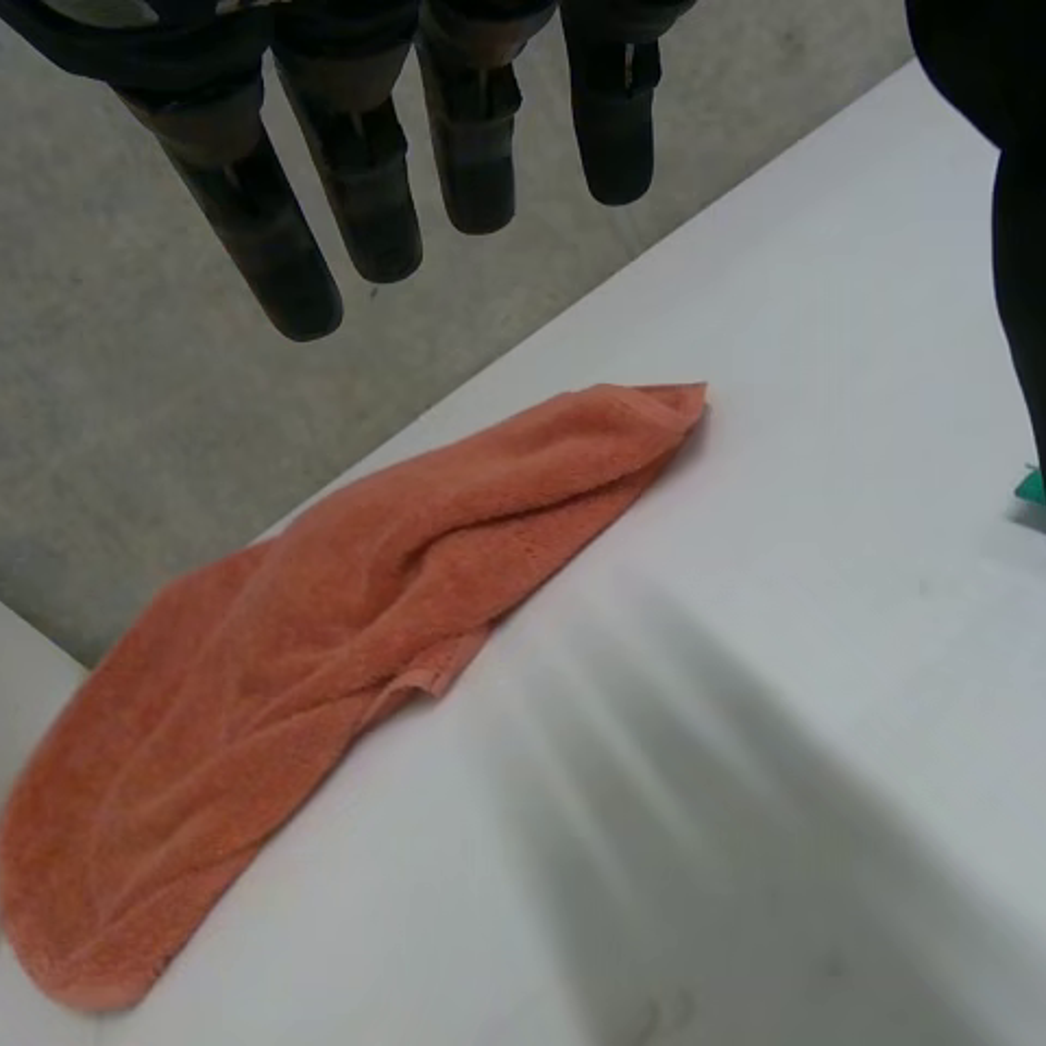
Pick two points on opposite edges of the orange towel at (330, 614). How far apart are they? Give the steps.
True size: about 33.7 cm
Edges: (8, 938), (543, 401)
Size in the image = sqrt((543 - 8)^2 + (938 - 401)^2) = 758 px
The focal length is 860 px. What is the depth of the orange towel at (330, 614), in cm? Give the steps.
Distance = focal length * true size / size in the image = 860 * 33.7 / 758 = 38.2 cm
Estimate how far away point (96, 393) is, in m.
0.613
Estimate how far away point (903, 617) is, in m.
0.273
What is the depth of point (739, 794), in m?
0.252
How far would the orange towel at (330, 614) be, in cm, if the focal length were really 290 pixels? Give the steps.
Distance = focal length * true size / size in the image = 290 * 33.7 / 758 = 12.9 cm
